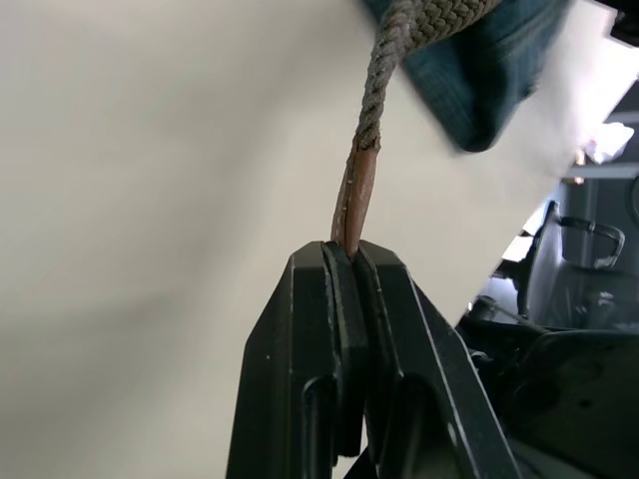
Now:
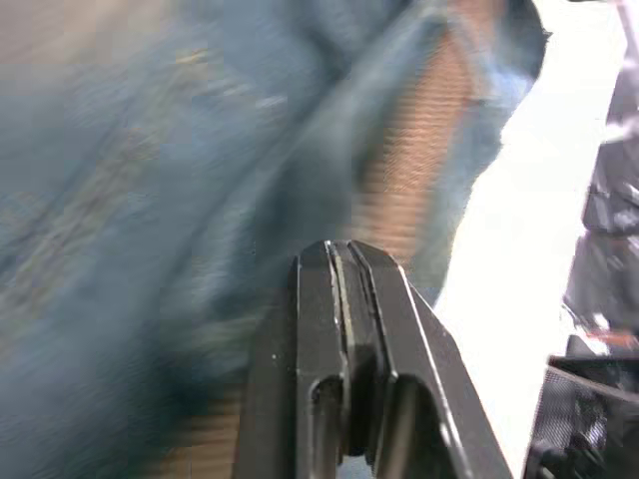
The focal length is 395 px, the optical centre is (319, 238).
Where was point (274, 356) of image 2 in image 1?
on the gripper
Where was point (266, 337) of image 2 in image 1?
on the gripper
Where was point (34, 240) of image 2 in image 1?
out of view
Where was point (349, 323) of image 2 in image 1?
moved
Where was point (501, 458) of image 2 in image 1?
on the gripper
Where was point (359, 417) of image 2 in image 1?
on the gripper
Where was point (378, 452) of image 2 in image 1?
on the gripper
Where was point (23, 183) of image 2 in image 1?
out of view
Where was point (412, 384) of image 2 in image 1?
on the gripper
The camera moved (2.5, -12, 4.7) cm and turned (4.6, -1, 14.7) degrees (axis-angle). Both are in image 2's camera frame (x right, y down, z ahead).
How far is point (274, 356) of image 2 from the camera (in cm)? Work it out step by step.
In image 1: it moves with the camera, so can't triangulate
Estimated depth: about 5.8 cm
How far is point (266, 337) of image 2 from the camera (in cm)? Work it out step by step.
In image 1: it moves with the camera, so can't triangulate
Estimated depth: about 6.0 cm
